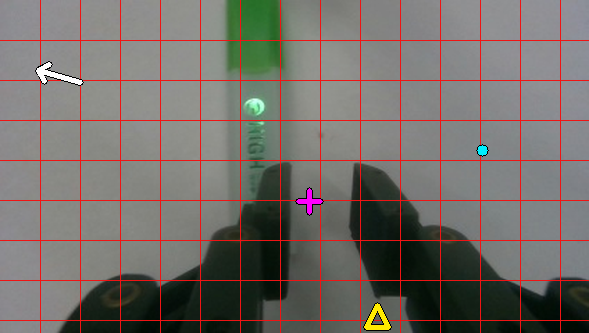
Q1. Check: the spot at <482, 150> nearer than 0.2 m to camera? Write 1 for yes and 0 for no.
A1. 1

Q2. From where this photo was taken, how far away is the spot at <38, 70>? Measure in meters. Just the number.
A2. 0.143

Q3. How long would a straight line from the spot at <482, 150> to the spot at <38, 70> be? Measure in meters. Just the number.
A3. 0.214

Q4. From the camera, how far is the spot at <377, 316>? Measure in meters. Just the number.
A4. 0.132

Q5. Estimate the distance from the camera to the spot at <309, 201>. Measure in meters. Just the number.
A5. 0.137

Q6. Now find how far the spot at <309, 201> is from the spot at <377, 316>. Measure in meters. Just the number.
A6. 0.058

